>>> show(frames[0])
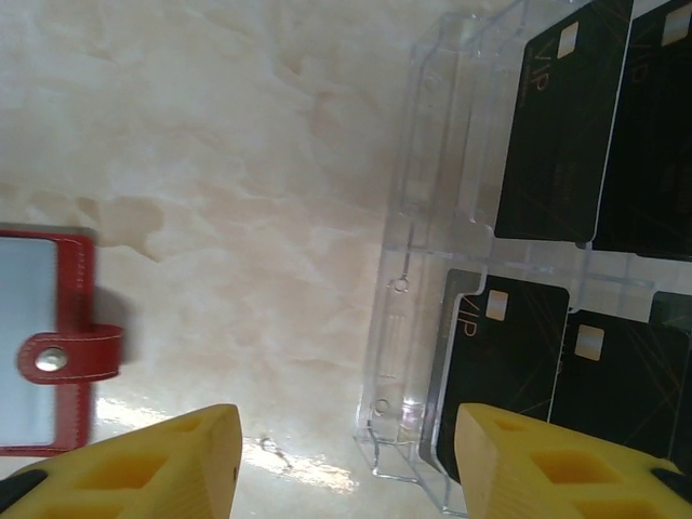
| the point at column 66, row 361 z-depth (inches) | 7.3 |
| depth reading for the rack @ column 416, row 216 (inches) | 8.2 |
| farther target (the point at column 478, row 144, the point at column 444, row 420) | point at column 478, row 144 |
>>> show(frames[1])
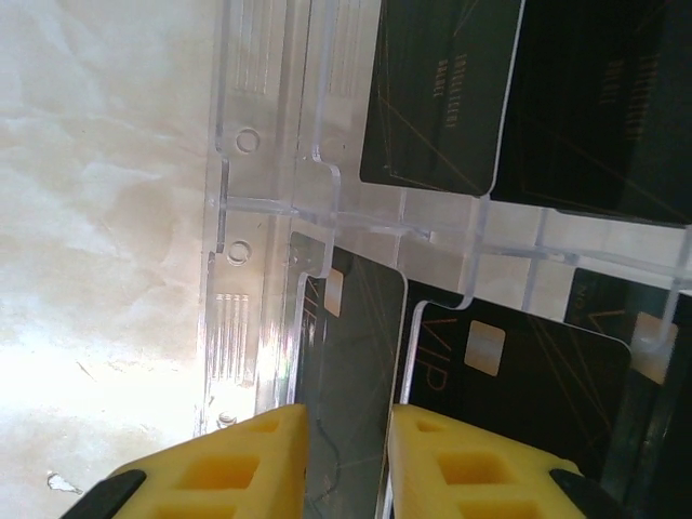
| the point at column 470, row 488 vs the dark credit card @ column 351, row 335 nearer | point at column 470, row 488 |
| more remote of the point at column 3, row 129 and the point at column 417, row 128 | point at column 3, row 129 |
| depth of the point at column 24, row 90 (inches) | 4.7 |
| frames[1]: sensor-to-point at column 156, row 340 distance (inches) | 5.7 |
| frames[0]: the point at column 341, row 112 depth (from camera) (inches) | 8.0 |
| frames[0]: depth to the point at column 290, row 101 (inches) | 7.9 |
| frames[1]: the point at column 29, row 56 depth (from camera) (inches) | 4.7 |
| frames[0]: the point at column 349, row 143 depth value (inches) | 8.0 |
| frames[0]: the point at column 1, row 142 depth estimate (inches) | 7.5 |
